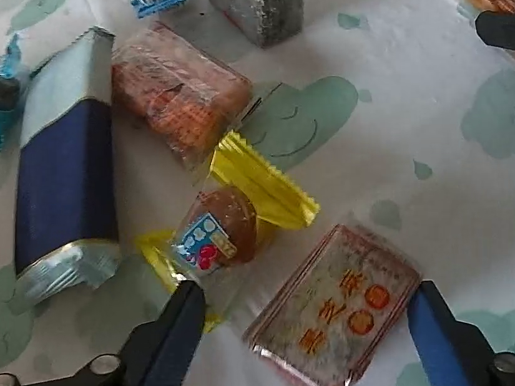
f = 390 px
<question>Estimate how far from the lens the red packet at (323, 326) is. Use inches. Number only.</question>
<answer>4.1</answer>
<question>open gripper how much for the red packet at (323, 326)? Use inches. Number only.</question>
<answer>1.2</answer>
